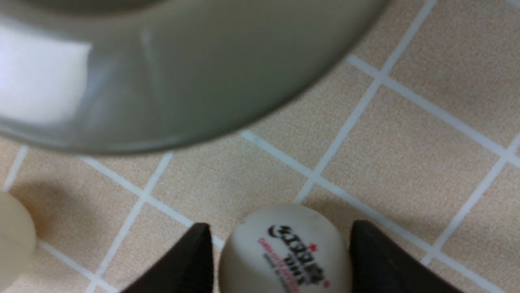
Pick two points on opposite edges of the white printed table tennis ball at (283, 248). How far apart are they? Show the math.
Actual size ≈ 3.5 cm
Edges: (223, 248), (345, 248)
Size in the image = 345 − 223 = 122 px
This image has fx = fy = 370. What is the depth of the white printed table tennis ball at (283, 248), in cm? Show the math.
Depth = focal length × actual size / size in the image = 370 × 3.5 / 122 = 10.6 cm
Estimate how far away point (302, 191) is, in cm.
12.9
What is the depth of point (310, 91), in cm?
12.4
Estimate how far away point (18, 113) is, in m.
0.134
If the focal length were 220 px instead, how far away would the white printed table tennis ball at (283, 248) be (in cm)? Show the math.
Depth = focal length × actual size / size in the image = 220 × 3.5 / 122 = 6.3 cm
